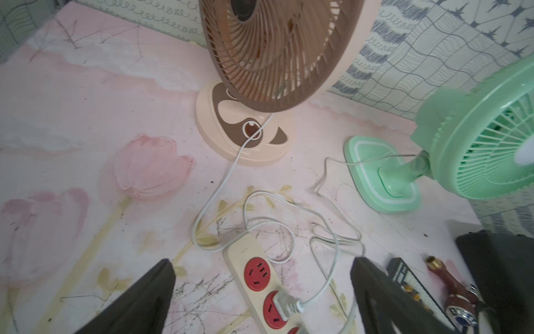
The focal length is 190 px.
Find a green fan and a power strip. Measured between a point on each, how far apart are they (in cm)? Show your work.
Green fan: at (473, 134), depth ~ 24.7 cm
Power strip: at (245, 256), depth ~ 25.6 cm
Difference across the image ~ 34.0 cm
Depth difference = 25.6 - 24.7 = 0.9 cm
Straight-line distance = sqrt(difference across the image**2 + depth difference**2) = sqrt(34.0**2 + 0.9**2) = 34.0 cm
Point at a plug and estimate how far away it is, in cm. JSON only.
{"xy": [288, 305], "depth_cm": 21.8}
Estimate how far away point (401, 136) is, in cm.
62.1
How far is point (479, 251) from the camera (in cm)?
42.0
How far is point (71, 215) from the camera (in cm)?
23.5
